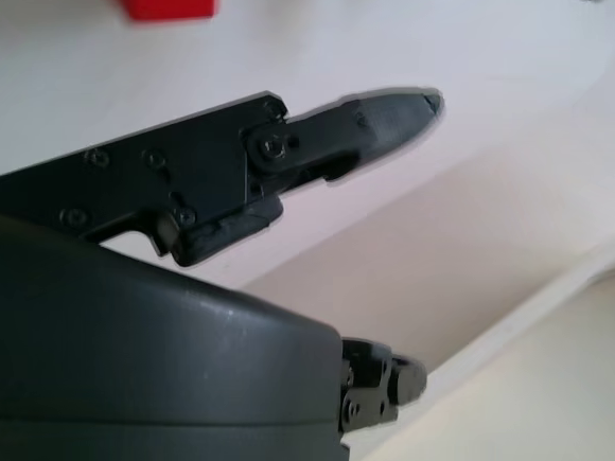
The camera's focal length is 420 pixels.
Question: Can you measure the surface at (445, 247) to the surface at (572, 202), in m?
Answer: 0.302 metres

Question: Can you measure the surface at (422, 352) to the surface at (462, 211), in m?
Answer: 0.276 metres

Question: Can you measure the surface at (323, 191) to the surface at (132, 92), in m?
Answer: 0.299 metres

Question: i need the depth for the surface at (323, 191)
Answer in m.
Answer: 0.540 metres

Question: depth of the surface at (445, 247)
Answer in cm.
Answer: 77.7 centimetres

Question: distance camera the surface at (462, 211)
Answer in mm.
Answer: 797 millimetres

